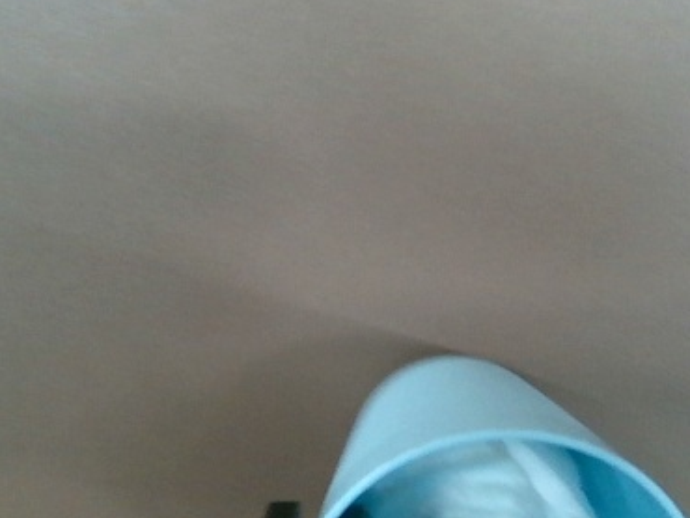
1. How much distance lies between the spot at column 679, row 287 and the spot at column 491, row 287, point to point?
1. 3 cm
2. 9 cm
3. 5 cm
3
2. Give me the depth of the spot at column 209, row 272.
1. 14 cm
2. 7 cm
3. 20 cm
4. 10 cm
3
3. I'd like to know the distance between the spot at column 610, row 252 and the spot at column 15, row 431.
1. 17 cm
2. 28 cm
1
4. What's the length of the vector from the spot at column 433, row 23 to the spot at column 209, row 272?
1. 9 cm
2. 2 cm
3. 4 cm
1
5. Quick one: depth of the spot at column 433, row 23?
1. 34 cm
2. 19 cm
2
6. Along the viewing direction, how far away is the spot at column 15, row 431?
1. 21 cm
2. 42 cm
1
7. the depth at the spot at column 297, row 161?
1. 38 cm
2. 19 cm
2
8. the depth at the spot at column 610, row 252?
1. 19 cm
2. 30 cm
1
